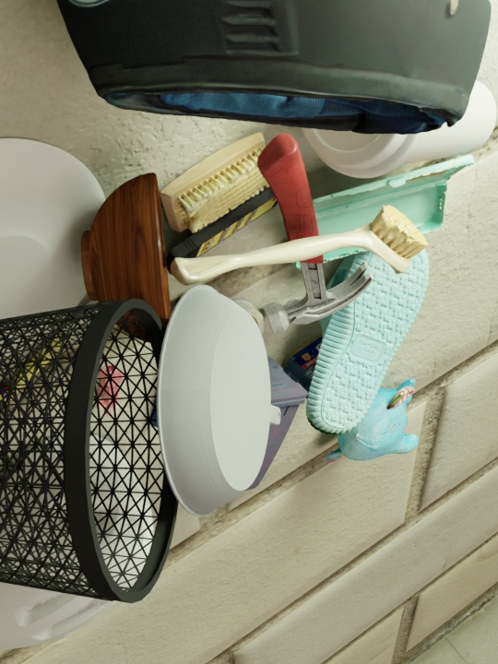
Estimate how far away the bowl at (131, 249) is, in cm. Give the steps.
Opposite edges: (150, 173), (164, 323)
Physical size across the view ≈ 13.0 cm
Apparent size = √((164 − 150)² + (323 − 173)²) = 151 px
Focal length ≈ 850 px
Distance = focal length × physical size ÷ apparent size = 850 × 13.0 ÷ 151 = 73.2 cm
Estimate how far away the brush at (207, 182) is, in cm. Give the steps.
Opposite edges: (163, 209), (265, 142)
Physical size across the view ≈ 11.4 cm
Apparent size = √((265 − 163)² + (209 − 142)²) = 122 px
Distance = focal length × physical size ÷ apparent size = 850 × 11.4 ÷ 122 = 79.4 cm
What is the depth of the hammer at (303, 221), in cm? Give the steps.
Opposite edges: (265, 147), (351, 302)
Physical size across the view ≈ 17.9 cm
Apparent size = √((351 − 265)² + (302 − 147)²) = 177 px
Distance = focal length × physical size ÷ apparent size = 850 × 17.9 ÷ 177 = 86.0 cm
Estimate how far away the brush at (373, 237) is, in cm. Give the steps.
Opposite edges: (172, 261), (427, 247)
Physical size across the view ≈ 24.0 cm
Apparent size = √((427 − 172)² + (261 − 247)²) = 255 px
Distance = focal length × physical size ÷ apparent size = 850 × 24.0 ÷ 255 = 80.0 cm
